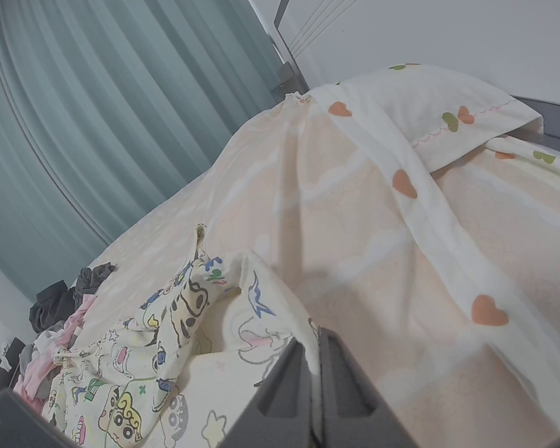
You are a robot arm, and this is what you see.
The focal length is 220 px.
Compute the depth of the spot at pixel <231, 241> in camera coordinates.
8.3 inches
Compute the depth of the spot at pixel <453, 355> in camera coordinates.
3.2 inches
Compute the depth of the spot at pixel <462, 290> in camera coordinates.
3.9 inches
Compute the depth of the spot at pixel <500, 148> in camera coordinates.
6.4 inches
